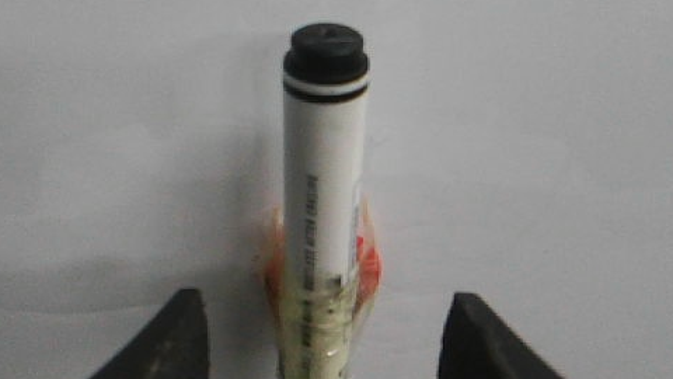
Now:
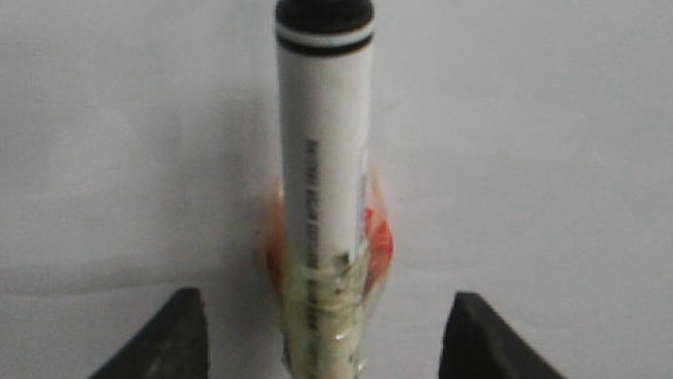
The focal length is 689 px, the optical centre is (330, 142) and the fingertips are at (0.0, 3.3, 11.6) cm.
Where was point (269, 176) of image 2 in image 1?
[269, 205]
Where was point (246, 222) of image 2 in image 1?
[245, 247]
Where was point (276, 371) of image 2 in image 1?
out of view
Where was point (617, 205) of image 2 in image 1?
[596, 230]
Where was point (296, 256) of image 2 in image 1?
[293, 279]
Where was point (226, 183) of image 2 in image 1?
[227, 210]
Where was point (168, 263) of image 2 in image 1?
[171, 284]
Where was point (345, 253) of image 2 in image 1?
[338, 276]
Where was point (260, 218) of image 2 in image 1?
[259, 244]
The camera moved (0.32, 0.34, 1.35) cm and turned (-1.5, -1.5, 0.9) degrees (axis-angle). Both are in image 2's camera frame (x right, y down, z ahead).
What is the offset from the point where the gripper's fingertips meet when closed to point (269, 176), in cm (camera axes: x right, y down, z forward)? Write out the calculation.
In image 1: (269, 205)
Lens distortion: small
With the camera's turn undone = (269, 205) rotated by (1.5, 1.5, -0.9) degrees = (288, 188)
Shift in x = 288 - 269 = 19 px
Pixels from centre = 288 - 330 = -42 px
Depth = (focal length * move right - pixels from centre * move ahead) / shift = (689 * 0.32 - (-42) * 1.35) / 19 = (220.48 - (-56.7)) / 19 = 277.18 / 19 = 14.6 cm
Right of the camera = (x - centre x) * depth / focal length = (269 - 330) * 14.6 / 689 = -1.3 cm
Down from the camera = (y - centre y) * depth / focal length = (176 - 142) * 14.6 / 689 = 0.7 cm
Offset = (right, down, depth) - fingertips = (-1.3, 0.7, 14.6) - (0.0, 3.3, 11.6) = (-1.3, -2.6, 3.0) cm
Between the fingers? no
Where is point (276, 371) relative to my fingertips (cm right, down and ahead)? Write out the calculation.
In image 1: out of view, so can't triangulate
Depth by eye ~ 18.2 cm
Right of the camera = (x - centre x) * depth / focal length = (276 - 330) * 18.2 / 689 = -1.4 cm
Down from the camera = (y - centre y) * depth / focal length = (371 - 142) * 18.2 / 689 = 6.0 cm
Offset = (right, down, depth) - fingertips = (-1.4, 6.0, 18.2) - (0.0, 3.3, 11.6) = (-1.4, 2.7, 6.6) cm
Between the fingers? no
